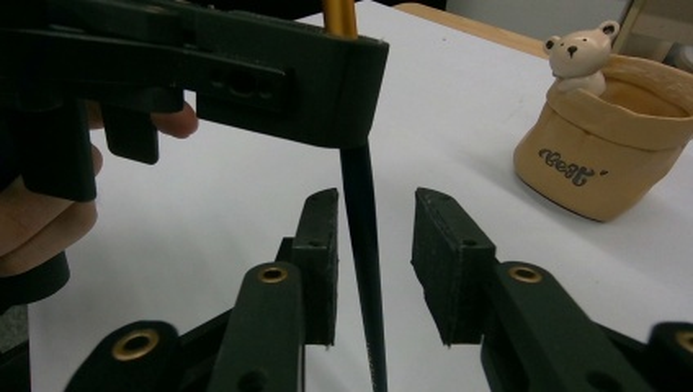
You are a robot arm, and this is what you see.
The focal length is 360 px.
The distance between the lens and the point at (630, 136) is 7 in.
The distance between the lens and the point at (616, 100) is 9 in.
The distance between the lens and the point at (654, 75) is 8 in.
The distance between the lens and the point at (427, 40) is 18 in.
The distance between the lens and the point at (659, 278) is 8 in.
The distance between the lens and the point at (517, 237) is 9 in.
